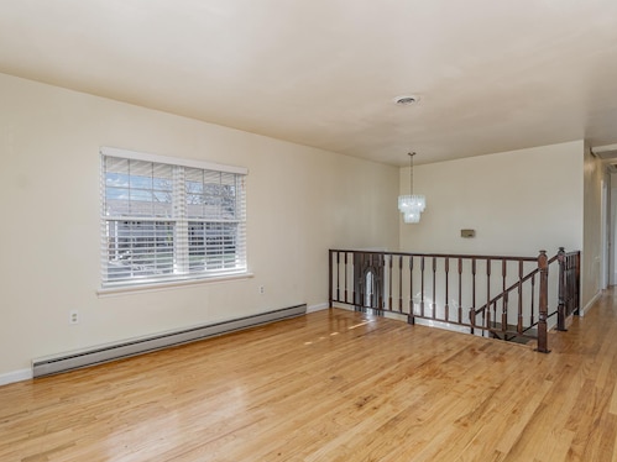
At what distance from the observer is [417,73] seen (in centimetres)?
298

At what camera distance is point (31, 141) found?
10.4 feet

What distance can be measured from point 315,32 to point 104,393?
2.98 m

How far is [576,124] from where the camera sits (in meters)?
4.30

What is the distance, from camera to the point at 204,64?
2.84 metres

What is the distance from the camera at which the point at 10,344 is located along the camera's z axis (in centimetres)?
306

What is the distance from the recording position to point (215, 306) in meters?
4.38

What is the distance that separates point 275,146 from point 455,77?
8.51 feet

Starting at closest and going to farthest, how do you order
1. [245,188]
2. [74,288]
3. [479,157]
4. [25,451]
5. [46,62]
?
[25,451]
[46,62]
[74,288]
[245,188]
[479,157]

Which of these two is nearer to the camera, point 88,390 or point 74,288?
point 88,390

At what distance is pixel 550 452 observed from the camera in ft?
6.50

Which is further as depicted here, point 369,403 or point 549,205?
point 549,205

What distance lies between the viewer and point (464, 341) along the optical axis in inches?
155

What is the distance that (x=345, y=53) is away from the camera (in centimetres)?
266

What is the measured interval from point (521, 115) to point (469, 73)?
146 centimetres

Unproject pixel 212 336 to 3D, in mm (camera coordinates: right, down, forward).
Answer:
(-1096, 1208, 4238)

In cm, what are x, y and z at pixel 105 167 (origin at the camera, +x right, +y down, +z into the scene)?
(-192, -60, 359)

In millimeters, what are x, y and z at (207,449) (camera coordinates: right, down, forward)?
(-573, 1236, 2088)

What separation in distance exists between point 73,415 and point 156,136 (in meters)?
2.63

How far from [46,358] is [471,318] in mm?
4227

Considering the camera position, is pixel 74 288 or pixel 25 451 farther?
pixel 74 288

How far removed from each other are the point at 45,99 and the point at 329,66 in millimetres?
2429

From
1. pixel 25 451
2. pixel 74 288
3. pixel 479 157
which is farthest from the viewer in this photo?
pixel 479 157
